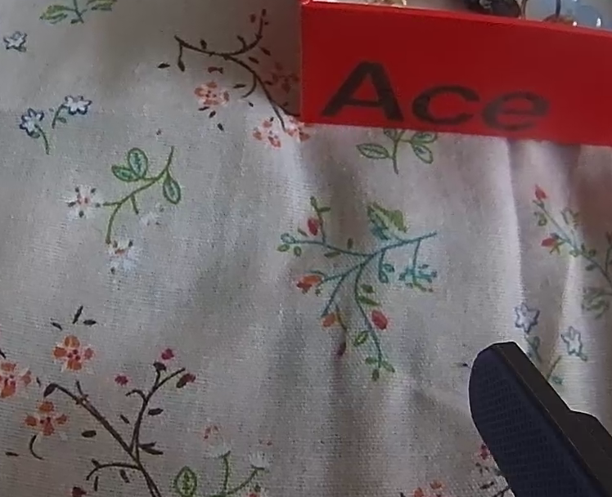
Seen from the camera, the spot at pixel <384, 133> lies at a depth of 195 mm.
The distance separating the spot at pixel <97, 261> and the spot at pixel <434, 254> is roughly 100 mm.
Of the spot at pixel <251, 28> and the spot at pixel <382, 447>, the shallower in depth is the spot at pixel <382, 447>.
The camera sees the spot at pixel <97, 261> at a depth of 168 mm.
